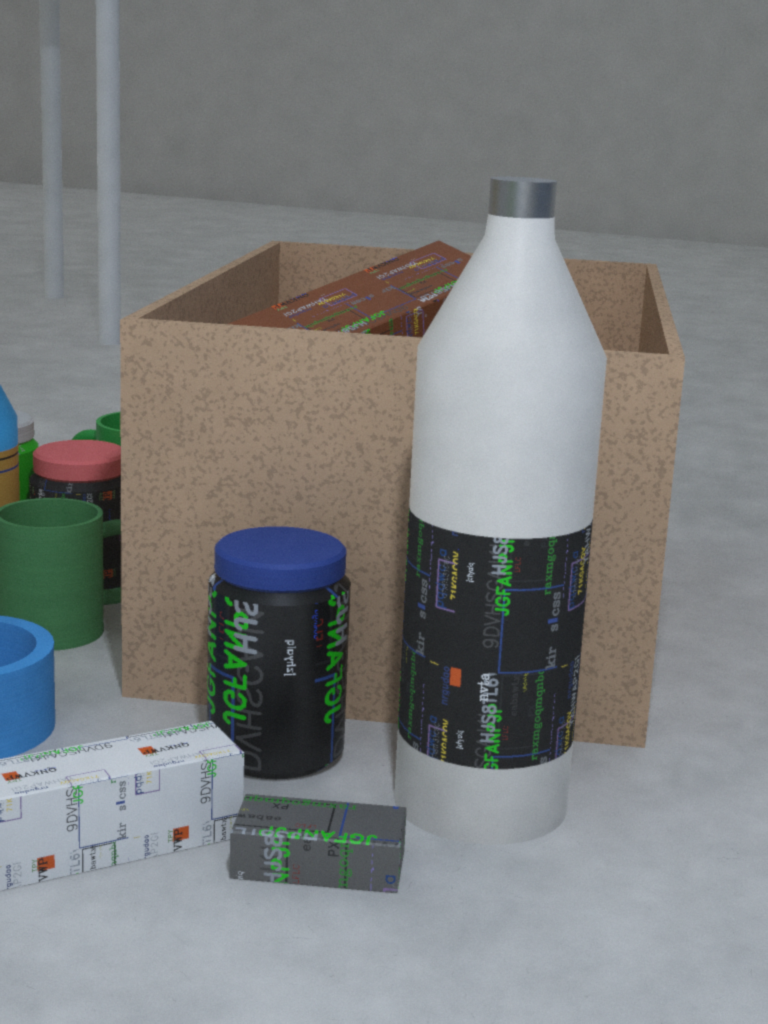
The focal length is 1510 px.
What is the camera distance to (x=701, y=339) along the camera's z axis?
2.156m

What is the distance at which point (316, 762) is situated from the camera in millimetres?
783

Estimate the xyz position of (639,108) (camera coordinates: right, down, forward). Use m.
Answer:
(0.578, -0.912, 3.414)

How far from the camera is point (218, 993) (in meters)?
0.603

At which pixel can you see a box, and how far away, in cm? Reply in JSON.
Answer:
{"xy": [318, 843], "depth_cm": 67.7}

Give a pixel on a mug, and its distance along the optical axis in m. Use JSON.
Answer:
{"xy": [56, 567], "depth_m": 0.922}

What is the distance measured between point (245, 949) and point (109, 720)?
0.788 feet

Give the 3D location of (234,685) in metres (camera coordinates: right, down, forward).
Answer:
(-0.076, 0.088, 0.768)

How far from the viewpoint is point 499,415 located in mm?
668

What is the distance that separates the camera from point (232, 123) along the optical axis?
3811 mm

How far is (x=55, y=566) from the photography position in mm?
922

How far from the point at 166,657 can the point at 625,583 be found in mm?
263

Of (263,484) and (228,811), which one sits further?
(263,484)

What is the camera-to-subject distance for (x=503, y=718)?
709 mm

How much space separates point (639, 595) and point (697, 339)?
140.4cm

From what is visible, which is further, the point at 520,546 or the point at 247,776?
the point at 247,776

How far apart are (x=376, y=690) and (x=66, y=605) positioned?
0.696 ft

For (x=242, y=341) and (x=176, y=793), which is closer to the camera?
(x=176, y=793)

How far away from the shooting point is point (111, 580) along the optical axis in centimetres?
103.3
